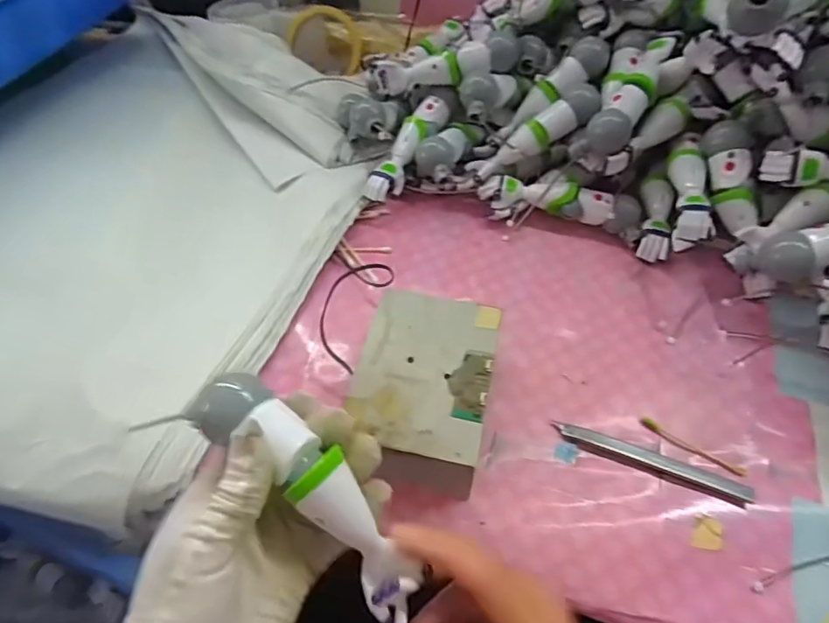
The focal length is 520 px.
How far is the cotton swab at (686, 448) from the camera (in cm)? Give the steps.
Endpoints: (639, 419), (744, 476)
True size ≈ 8.5 cm
Size in the image = √((744 - 639)² + (476 - 419)²) = 119 px
Distance from the camera = focal length · true size / size in the image = 520 · 8.5 / 119 = 37.1 cm
